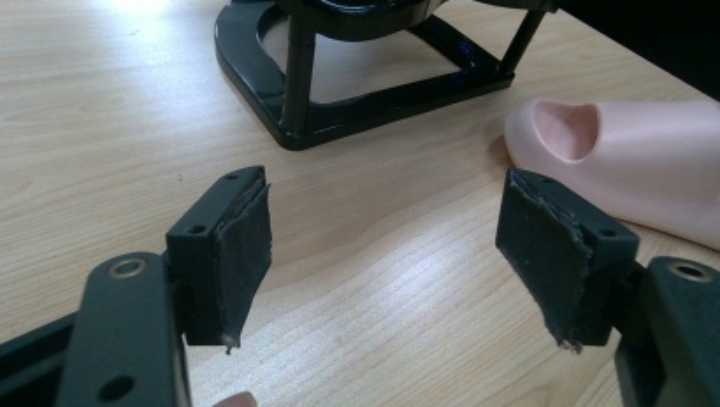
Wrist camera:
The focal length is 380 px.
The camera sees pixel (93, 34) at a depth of 31.1 cm.
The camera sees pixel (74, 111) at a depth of 25.2 cm.
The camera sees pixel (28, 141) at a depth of 23.0 cm.
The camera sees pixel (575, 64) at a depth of 47.2 cm.
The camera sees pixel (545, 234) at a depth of 8.9 cm.
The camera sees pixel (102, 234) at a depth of 20.1 cm.
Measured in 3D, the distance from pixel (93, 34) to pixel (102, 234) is 20.8 cm.
